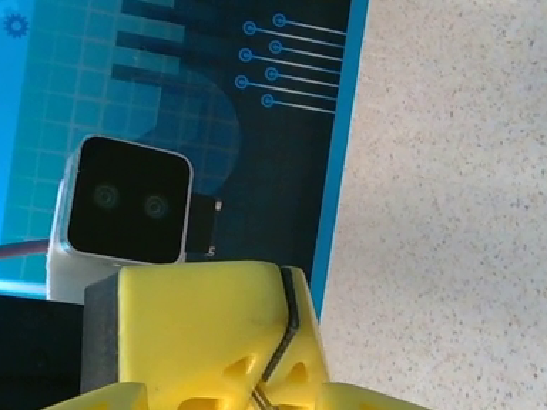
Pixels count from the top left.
Question: Pick the nearer of the spot at pixel (x=100, y=377) and the spot at pixel (x=314, y=215). Tell me briefly.
Answer: The spot at pixel (x=100, y=377) is closer.

Question: What is the distance between the spot at pixel (x=314, y=215) and the spot at pixel (x=100, y=377), measured point to point? Tell me briefly.
Answer: Around 0.669 m.

Question: Pick the farther one: the spot at pixel (x=487, y=185) or the spot at pixel (x=42, y=32). Tell me briefly.
Answer: Probably the spot at pixel (x=42, y=32).

Question: camera to the spot at pixel (x=369, y=207) distance pls
Tell me briefly.
Answer: Maybe 0.619 m.

